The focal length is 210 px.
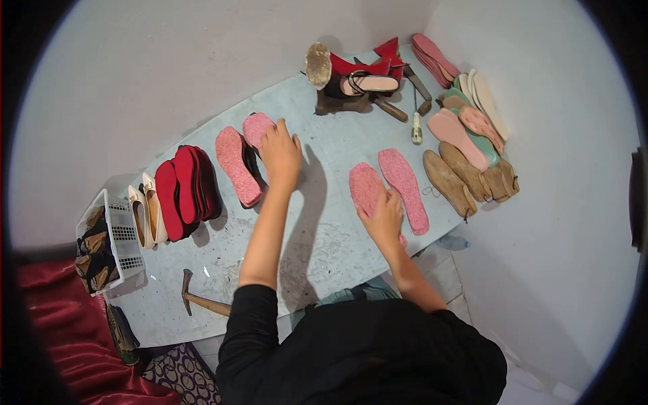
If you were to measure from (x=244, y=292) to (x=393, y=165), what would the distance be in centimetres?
47.7

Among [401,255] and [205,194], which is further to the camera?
[205,194]

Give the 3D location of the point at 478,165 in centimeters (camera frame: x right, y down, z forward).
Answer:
(47.2, -10.9, 52.4)

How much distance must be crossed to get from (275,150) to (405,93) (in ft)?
1.664

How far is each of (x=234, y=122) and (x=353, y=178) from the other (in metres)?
0.438

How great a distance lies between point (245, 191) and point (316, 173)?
0.203 meters

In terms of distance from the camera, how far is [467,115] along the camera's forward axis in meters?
0.501

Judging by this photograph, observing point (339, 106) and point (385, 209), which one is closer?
point (385, 209)

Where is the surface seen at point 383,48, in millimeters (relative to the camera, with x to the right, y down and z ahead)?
(204, -572, 609)

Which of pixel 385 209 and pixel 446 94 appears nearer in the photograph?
pixel 385 209

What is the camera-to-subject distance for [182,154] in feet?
1.564

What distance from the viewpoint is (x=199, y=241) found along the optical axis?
556mm

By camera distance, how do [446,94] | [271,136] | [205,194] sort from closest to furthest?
[271,136]
[205,194]
[446,94]

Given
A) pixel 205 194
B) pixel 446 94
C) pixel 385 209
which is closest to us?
pixel 385 209

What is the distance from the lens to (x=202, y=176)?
49.1cm

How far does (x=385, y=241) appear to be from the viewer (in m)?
0.412

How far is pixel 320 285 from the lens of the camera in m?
0.540

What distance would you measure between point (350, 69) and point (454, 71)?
0.400 meters

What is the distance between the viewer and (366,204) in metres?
0.531

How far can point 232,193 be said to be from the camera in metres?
0.569

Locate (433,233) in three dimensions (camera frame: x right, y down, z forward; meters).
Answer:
(0.309, 0.098, 0.557)

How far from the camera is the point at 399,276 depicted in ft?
1.262

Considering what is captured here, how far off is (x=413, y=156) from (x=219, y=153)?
0.557m
